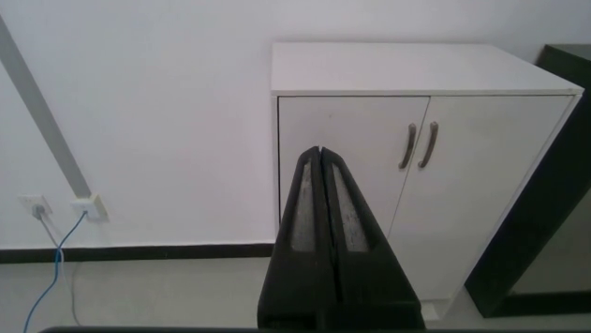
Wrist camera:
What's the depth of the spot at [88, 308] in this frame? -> 34.7 in
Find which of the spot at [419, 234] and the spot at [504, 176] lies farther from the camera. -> The spot at [419, 234]
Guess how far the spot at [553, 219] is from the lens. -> 24.7 in
